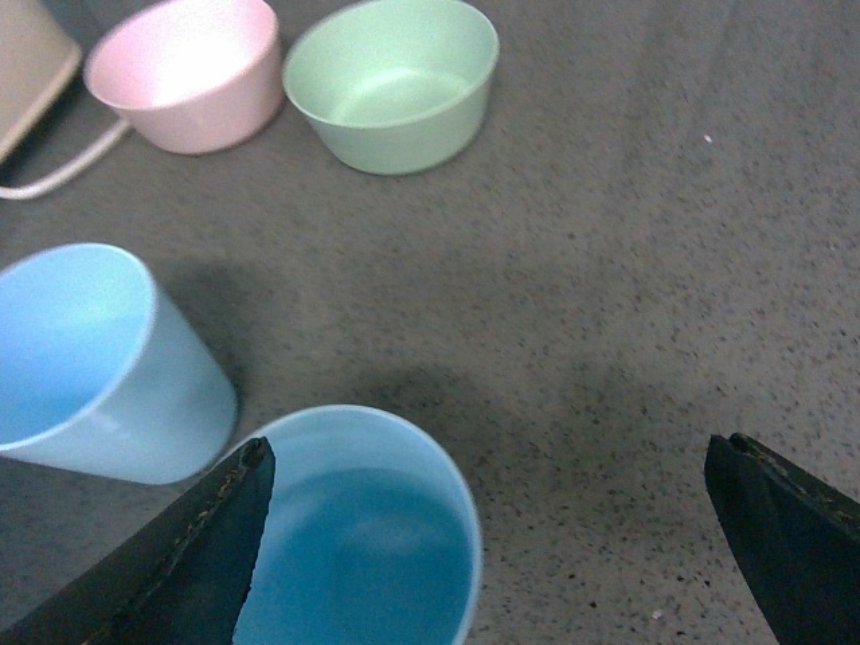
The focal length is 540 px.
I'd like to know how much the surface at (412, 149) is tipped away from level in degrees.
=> 75
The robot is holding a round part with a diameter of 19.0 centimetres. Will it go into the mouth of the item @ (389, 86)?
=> No
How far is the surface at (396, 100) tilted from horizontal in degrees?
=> 1
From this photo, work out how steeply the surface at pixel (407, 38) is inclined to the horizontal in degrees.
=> 71
